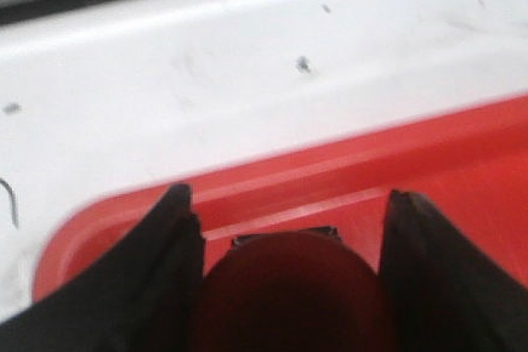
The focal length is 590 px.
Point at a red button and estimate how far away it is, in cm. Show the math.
Pixel: (293, 325)
Edges: (192, 322), (391, 322)
Size in the image = 391 - 192 = 199 px
Real size ≈ 3.5 cm
Distance from the camera = focal length * real size / size in the image = 590 * 3.5 / 199 = 10.4 cm
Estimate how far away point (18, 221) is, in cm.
28.1
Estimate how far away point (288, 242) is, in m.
0.11
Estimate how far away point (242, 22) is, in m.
0.32
